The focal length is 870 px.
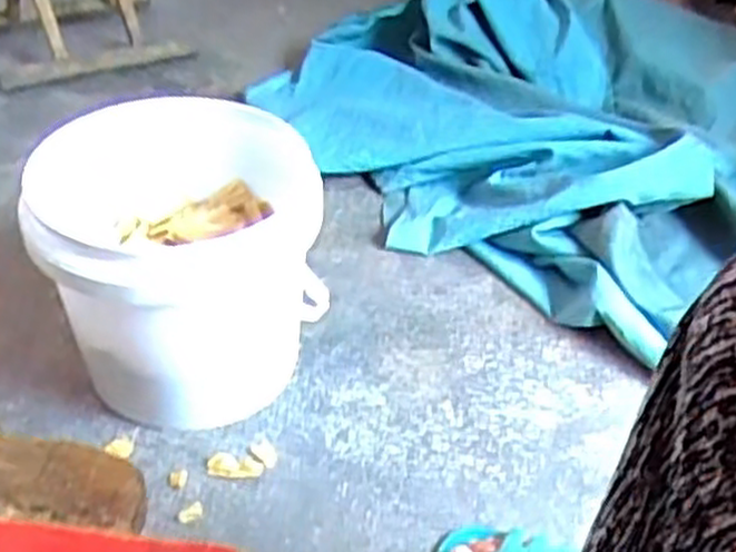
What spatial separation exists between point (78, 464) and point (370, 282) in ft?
2.377

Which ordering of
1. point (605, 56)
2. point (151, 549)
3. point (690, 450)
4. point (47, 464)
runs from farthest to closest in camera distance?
point (605, 56) > point (690, 450) > point (47, 464) > point (151, 549)

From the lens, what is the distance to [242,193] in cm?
88.0

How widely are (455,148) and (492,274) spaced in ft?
0.610

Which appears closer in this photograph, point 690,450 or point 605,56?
point 690,450

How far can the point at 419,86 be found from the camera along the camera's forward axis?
120.7 centimetres

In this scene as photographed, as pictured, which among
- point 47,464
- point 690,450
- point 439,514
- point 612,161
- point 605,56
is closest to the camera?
point 47,464

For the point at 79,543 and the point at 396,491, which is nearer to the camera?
the point at 79,543

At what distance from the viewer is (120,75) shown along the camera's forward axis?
1.258 meters

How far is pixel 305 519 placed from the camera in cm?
74.9

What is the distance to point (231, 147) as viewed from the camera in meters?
0.848

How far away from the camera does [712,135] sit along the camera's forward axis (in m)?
1.264

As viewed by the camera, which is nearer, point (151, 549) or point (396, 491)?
point (151, 549)

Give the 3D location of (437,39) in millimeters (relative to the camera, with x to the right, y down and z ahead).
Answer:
(97, -331, 1215)

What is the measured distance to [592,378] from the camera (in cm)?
89.2

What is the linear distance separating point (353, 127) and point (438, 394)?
1.369ft

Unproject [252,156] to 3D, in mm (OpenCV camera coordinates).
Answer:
(-112, -116, 844)

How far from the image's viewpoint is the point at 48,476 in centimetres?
25.5

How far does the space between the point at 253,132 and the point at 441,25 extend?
48.2 centimetres

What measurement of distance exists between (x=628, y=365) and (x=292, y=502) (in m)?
0.382

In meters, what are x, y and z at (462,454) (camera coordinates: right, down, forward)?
(0.088, 0.167, 0.811)

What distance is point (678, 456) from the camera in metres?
0.419

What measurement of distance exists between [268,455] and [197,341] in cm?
12.2
